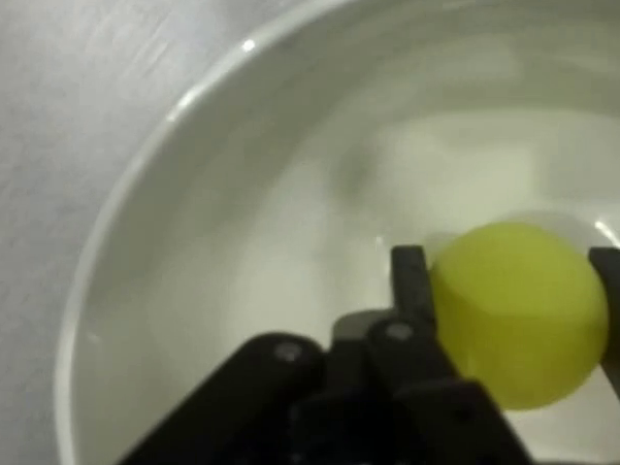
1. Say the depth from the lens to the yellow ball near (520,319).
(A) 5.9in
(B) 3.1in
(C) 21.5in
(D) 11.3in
(A)
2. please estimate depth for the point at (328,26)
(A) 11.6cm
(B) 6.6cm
(A)
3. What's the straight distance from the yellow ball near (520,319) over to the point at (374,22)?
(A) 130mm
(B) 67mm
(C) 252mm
(B)
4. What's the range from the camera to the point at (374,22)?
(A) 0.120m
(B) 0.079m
(A)
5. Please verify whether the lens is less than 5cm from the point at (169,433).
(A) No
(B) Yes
(A)
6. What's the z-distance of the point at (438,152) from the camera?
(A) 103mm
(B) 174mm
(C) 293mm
(B)
